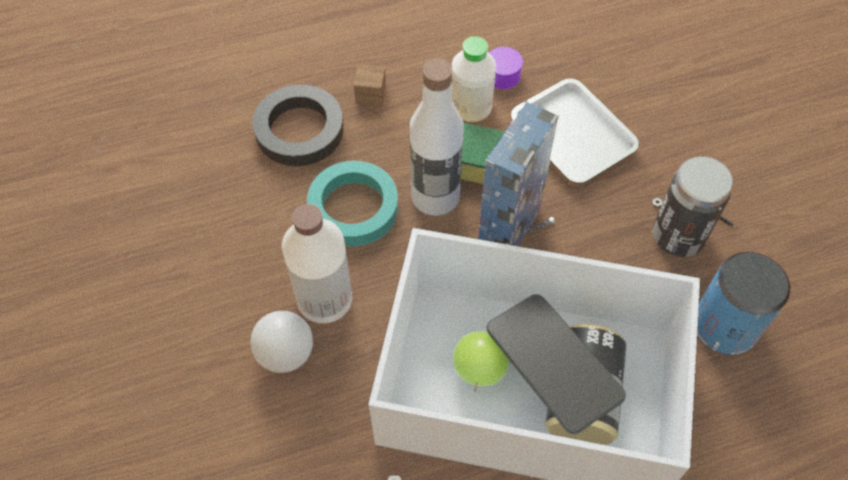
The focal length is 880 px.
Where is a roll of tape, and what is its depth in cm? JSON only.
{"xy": [301, 149], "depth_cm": 110.9}
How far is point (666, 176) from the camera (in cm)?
111.6
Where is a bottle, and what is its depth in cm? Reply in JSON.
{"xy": [317, 265], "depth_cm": 90.3}
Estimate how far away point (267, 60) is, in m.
1.217
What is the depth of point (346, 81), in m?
1.197
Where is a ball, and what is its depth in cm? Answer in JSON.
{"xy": [281, 341], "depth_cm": 93.1}
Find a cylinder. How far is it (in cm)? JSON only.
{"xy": [506, 67], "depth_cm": 117.1}
